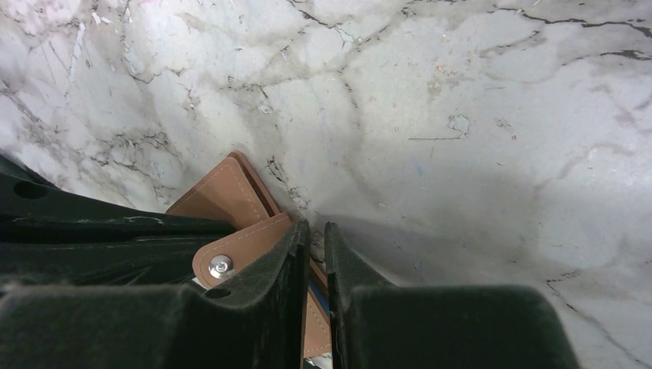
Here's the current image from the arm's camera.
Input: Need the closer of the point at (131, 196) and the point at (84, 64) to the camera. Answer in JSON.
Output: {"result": "point at (84, 64)"}
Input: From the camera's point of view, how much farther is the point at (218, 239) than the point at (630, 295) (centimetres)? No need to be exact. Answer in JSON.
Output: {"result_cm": 6}
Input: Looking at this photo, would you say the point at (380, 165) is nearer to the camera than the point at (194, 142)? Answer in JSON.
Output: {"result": true}
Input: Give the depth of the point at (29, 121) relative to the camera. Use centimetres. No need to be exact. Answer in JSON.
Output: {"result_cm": 32}
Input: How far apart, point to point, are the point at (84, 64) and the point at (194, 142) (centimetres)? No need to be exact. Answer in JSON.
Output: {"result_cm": 11}
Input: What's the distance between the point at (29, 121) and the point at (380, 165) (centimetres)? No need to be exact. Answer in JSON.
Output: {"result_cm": 37}
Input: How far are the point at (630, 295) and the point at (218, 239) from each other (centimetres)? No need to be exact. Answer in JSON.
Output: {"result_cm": 15}
